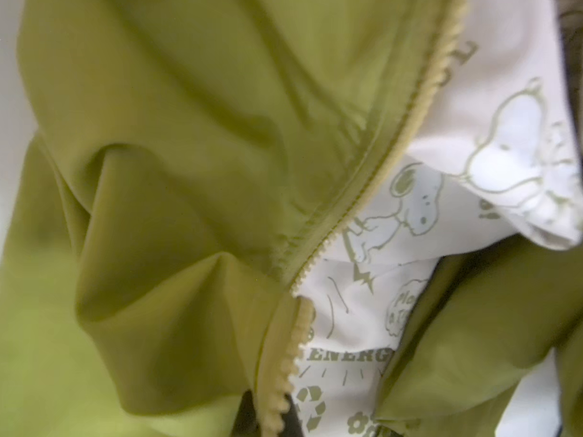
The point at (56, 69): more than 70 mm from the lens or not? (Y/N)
Y
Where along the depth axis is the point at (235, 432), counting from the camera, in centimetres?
Depth: 7.3 cm.
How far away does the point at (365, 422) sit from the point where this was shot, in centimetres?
Somewhere near 22.6 cm.
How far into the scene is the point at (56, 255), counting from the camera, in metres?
The camera is 0.127 m from the point at (56, 255).
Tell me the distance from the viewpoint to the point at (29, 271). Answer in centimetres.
That's 12.6 cm.
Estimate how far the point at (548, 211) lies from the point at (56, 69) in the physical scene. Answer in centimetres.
About 17.2 cm.
